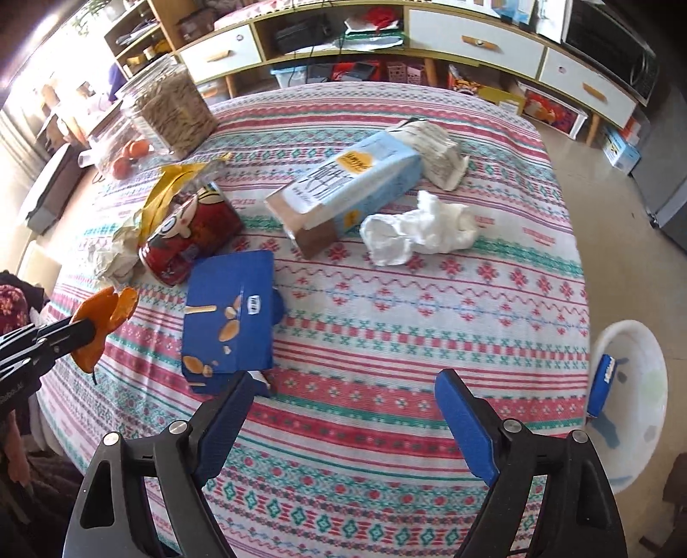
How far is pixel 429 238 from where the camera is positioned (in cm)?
15.7

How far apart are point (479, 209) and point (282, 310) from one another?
17.7 centimetres

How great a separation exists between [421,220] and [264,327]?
12.1 centimetres

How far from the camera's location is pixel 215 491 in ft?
0.461

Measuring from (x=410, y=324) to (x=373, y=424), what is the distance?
0.068 metres

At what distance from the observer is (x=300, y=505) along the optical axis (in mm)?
135

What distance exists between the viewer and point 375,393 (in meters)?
0.158

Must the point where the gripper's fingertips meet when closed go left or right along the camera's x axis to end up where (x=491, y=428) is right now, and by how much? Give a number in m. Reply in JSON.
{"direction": "right", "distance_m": 0.046}

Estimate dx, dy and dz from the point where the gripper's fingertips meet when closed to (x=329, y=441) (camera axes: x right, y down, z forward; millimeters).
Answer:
(-11, 51, 20)

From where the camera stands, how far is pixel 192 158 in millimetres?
259

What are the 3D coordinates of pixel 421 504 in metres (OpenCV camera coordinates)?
(0.049, 0.128, 0.127)

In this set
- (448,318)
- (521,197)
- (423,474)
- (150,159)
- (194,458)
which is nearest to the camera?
(194,458)

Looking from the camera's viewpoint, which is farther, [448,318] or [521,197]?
[521,197]

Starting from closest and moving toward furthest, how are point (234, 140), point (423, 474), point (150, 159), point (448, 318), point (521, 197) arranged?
point (423, 474) → point (448, 318) → point (521, 197) → point (234, 140) → point (150, 159)

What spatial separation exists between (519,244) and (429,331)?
0.110m

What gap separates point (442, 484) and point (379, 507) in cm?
4.2

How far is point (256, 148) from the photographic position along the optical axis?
252 mm

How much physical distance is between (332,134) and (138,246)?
0.236 meters

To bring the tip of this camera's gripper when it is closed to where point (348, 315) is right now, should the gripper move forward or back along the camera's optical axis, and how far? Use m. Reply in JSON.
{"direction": "forward", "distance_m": 0.048}

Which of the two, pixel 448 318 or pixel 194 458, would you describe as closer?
pixel 194 458

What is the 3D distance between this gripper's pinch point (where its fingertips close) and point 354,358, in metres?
0.038

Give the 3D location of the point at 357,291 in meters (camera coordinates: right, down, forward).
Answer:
(0.008, -0.007, 0.182)

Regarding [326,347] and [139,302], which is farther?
[139,302]

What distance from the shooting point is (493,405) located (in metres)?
0.143

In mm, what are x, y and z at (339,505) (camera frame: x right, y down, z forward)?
(-4, 130, 133)

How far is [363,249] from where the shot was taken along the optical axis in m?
0.192

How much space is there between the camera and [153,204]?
8.22 inches
